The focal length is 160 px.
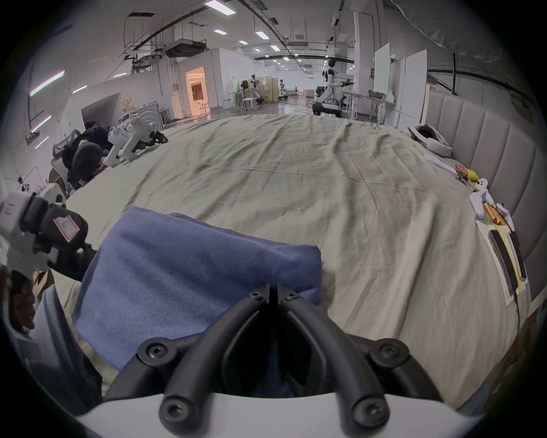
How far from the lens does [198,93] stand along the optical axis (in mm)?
5046

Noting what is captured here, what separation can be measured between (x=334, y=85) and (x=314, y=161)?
392.4 centimetres

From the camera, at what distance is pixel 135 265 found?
9.7 cm

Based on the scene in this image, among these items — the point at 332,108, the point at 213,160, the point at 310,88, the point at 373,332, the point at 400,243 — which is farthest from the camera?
the point at 310,88

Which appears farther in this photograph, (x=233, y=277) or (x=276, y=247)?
(x=276, y=247)

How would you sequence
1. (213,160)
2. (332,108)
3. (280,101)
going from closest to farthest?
1. (213,160)
2. (332,108)
3. (280,101)

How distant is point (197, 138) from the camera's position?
50.8 cm

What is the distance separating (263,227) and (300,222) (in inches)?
1.70

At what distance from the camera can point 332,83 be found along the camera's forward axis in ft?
8.58

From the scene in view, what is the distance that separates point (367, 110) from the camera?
11.582ft

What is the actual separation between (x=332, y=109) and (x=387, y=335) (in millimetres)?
4013

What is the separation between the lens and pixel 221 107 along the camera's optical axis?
17.430 ft

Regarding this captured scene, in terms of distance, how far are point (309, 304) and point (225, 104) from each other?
7.15m

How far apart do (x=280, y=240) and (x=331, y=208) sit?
0.08 m

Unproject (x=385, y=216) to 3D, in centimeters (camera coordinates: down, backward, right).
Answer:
(-0.5, -19.1, 15.6)

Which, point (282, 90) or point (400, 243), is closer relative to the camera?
point (400, 243)

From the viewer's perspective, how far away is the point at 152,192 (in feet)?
0.83

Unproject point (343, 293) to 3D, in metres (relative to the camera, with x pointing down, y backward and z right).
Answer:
(0.064, -0.124, 0.061)

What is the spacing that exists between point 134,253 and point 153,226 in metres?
0.03

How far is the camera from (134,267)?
0.10 meters

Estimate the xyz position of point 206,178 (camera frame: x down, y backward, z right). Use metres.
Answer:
(-0.074, -0.271, -0.122)

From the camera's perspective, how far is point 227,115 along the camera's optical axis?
4.20 m

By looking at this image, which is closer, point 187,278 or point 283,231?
point 187,278
